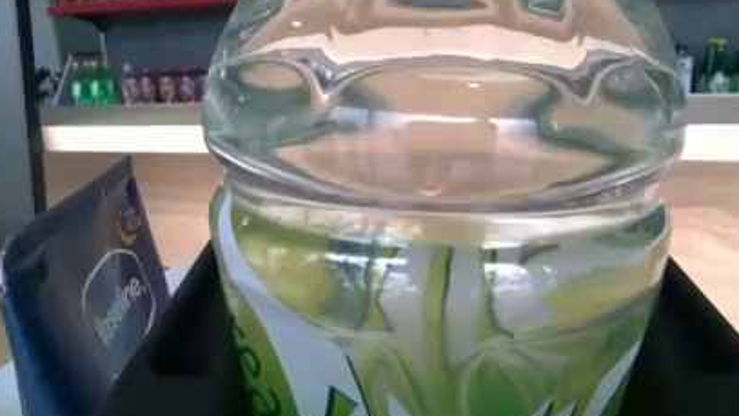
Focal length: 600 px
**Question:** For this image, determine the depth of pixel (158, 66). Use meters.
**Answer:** 1.884 meters, roughly.

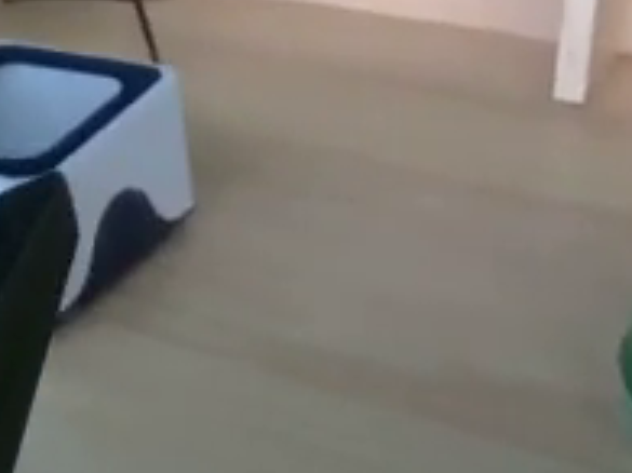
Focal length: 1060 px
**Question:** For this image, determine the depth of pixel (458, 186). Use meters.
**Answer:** 0.476 meters, roughly.

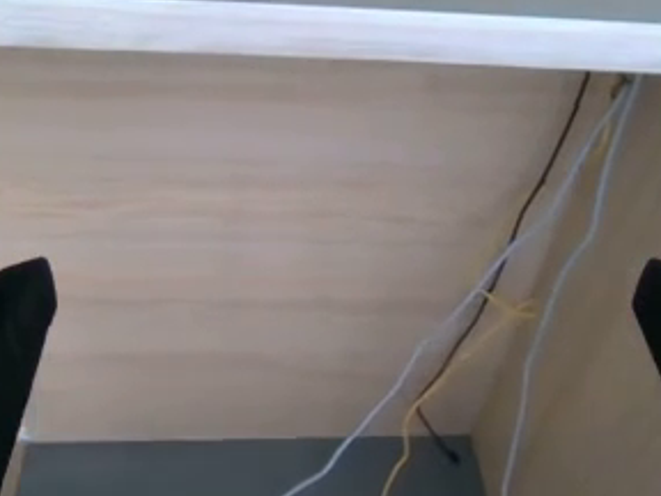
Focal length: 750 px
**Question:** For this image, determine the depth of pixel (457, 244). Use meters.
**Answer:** 0.984 meters, roughly.

